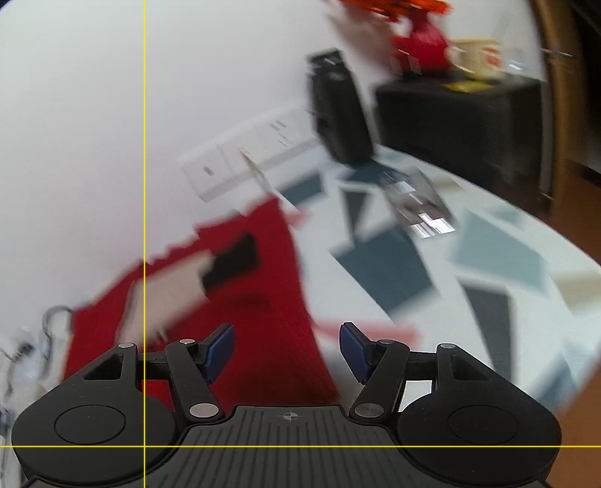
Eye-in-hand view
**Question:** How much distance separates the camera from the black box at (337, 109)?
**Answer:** about 48.0cm

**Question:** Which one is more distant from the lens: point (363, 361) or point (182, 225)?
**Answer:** point (182, 225)

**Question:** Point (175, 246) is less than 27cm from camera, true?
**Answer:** nope

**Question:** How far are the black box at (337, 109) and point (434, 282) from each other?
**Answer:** about 37.6cm

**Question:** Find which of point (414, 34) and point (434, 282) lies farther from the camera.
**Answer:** point (414, 34)

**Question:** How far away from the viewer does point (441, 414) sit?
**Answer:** about 5.1cm

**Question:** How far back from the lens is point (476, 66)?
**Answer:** about 31.7cm

